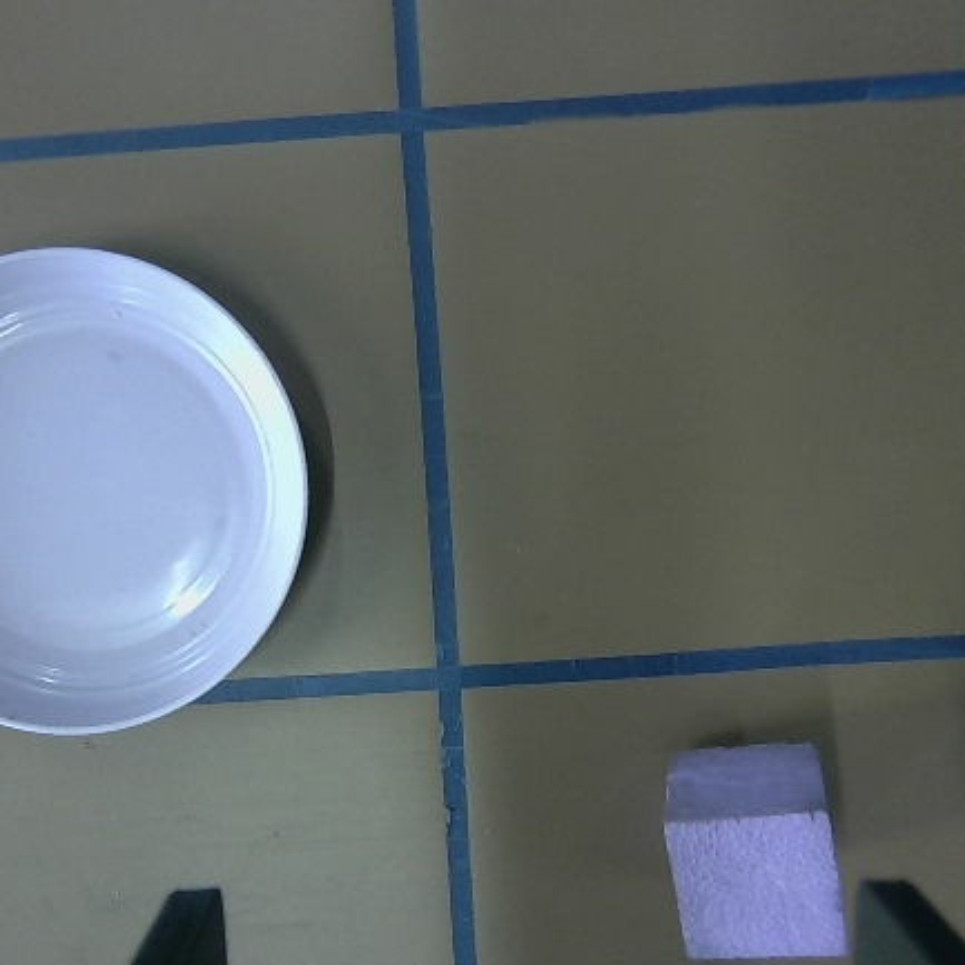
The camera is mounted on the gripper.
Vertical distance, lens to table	44 cm.
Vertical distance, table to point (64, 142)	0 cm.
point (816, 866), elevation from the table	7 cm.
